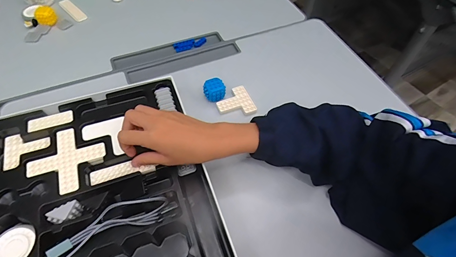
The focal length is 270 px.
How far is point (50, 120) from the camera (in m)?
0.419
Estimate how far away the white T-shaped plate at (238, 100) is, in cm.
50.1
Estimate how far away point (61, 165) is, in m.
0.386
